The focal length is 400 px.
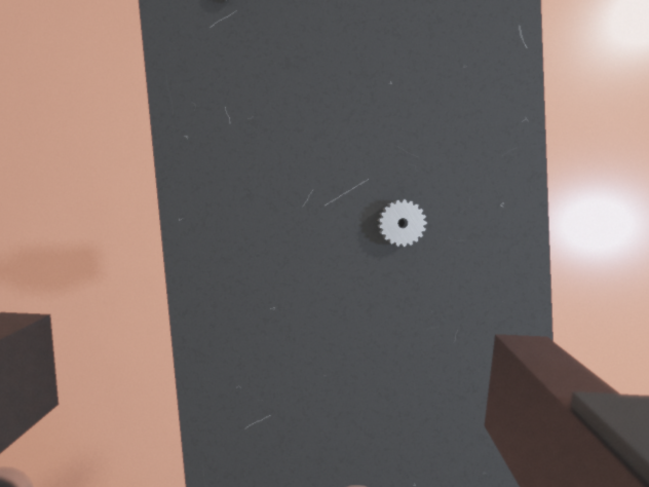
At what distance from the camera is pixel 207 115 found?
1.131 ft

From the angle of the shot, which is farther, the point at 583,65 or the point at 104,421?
the point at 104,421

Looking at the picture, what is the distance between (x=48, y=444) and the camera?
14.67 inches

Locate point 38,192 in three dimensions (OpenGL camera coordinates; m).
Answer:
(-0.257, 0.046, -0.356)

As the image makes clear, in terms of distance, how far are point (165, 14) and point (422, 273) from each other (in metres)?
0.314

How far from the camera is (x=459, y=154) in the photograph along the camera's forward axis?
13.31 inches

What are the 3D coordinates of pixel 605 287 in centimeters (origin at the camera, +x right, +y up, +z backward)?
(24.1, -3.7, -34.1)

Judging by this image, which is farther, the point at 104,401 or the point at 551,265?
the point at 104,401

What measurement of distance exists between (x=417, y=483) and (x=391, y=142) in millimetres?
305

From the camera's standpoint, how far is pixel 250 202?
0.348 m

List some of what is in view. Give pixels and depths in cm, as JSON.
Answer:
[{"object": "gear", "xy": [410, 223], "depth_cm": 32.4}]

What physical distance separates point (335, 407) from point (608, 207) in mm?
292

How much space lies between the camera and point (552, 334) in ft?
1.132

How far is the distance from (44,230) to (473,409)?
1.366ft

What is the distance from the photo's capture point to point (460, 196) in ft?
1.117

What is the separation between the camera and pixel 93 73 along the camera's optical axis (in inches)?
13.65

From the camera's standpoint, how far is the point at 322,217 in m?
0.347
